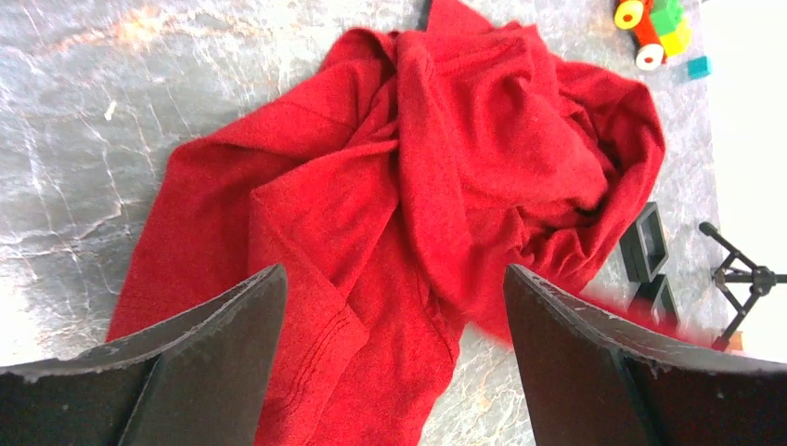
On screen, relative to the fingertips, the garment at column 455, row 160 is higher.
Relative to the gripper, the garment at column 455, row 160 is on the right.
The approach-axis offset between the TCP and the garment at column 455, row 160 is 78 millimetres.
